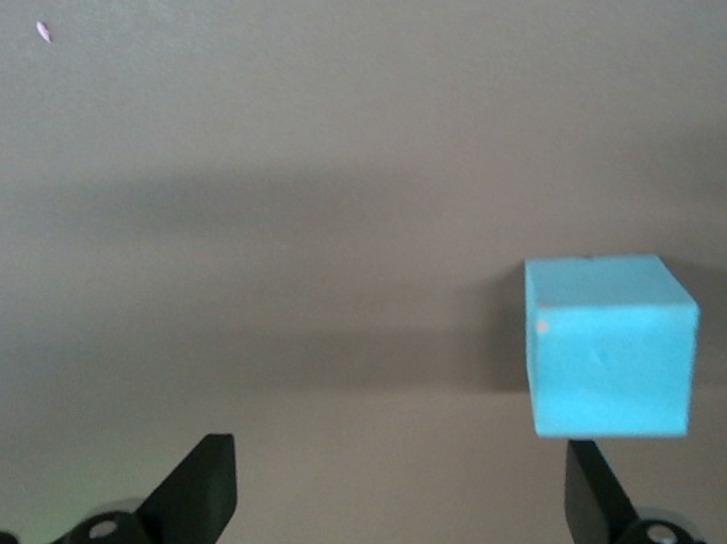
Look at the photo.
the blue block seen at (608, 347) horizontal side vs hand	Right
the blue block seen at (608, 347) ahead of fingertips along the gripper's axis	0.055 m
